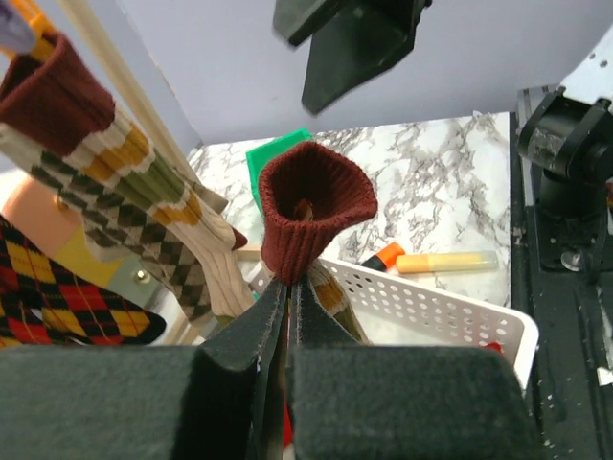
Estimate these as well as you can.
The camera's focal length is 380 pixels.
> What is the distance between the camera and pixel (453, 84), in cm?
About 70.5 cm
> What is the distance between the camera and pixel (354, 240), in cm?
About 55.6 cm
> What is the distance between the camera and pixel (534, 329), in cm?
About 30.0 cm
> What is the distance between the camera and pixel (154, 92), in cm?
About 87.3 cm
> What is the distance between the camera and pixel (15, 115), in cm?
About 18.7 cm
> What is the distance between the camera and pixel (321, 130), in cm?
About 86.5 cm
